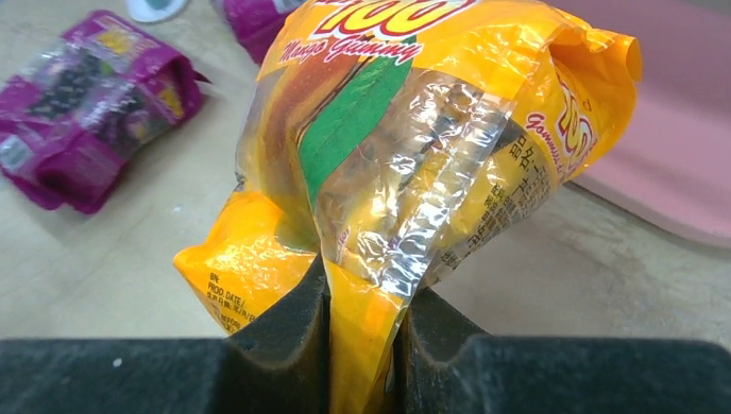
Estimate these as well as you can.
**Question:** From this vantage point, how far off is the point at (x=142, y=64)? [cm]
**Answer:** 37

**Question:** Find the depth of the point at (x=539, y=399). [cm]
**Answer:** 3

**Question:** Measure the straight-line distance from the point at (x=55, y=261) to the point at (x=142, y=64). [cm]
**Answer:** 18

